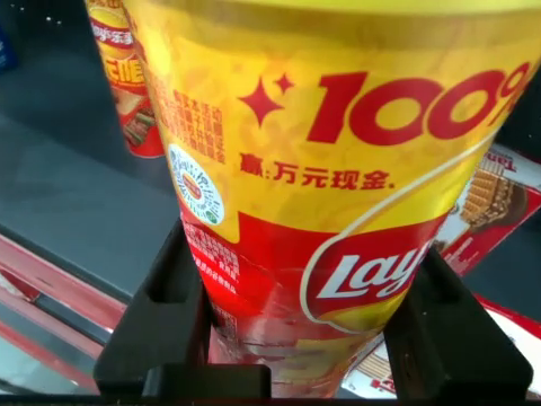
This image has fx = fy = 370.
1. What's the distance to the spot at 83,222 from the camera position? Tell me briefly.
Somewhere near 15.9 in.
2. Range to the spot at 245,314? Tell me briefly.
Maybe 3.1 in.
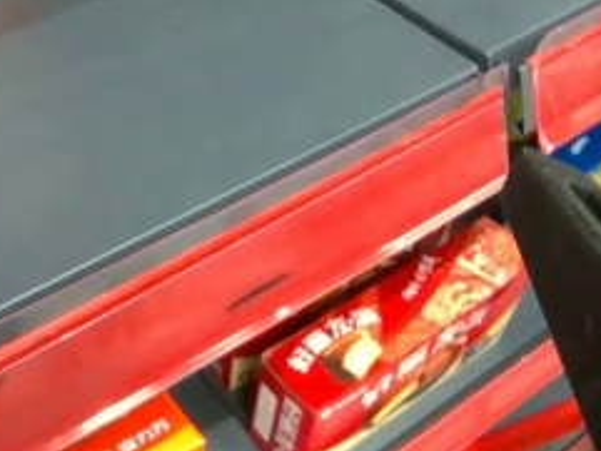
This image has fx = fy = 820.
3. What's the distance to the grey shelf board at pixel 73,80 from the camera position? Tell me briefly.
Somewhere near 11.9 in.
4. Range to the spot at 238,389? Tell me briefly.
Maybe 26.5 in.
